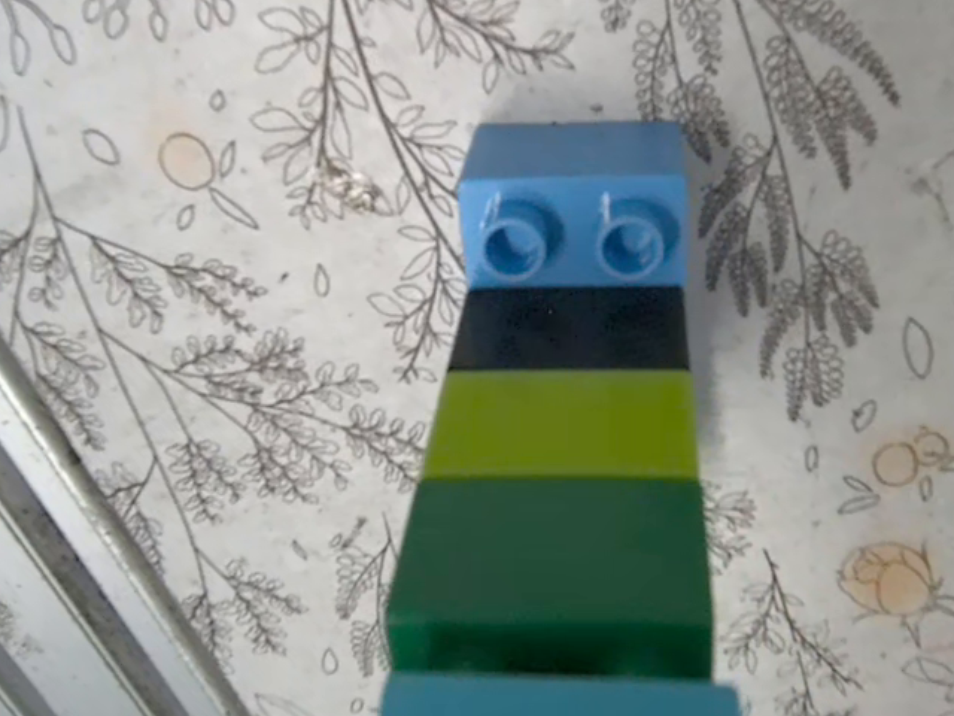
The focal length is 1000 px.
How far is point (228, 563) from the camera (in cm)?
20.1
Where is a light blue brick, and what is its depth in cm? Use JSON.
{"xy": [573, 194], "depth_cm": 13.3}
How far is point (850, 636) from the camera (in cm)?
19.9
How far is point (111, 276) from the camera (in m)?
0.17
